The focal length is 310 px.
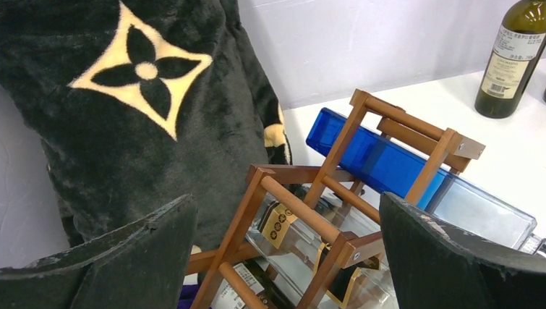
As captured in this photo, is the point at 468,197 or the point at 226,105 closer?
the point at 468,197

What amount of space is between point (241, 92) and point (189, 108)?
89 millimetres

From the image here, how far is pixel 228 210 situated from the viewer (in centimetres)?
41.1

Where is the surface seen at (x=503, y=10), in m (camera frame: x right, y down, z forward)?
(0.490, -0.306, 0.637)

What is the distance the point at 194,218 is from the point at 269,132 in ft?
1.09

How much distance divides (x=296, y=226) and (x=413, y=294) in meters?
0.21

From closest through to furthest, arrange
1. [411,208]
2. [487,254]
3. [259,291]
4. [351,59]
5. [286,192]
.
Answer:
1. [487,254]
2. [411,208]
3. [286,192]
4. [259,291]
5. [351,59]

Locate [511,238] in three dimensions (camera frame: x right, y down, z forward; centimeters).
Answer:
(23.8, 8.4, 29.3)

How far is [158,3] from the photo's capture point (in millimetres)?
361

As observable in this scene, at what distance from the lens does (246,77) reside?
1.542 ft

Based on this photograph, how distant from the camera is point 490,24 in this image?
2.153ft

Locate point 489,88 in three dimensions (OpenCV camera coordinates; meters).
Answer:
(0.412, -0.125, 0.569)

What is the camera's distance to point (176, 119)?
14.55 inches

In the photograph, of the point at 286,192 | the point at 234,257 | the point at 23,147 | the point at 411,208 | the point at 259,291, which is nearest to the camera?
the point at 411,208

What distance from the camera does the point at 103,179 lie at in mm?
376

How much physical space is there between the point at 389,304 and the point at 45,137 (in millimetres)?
412

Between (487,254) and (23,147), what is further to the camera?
(23,147)

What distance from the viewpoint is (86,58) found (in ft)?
1.15

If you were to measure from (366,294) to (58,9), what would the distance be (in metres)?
0.41

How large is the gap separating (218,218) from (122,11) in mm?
261

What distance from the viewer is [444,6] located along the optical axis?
2.046 feet

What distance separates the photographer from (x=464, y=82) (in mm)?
694

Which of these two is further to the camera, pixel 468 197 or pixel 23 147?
pixel 23 147
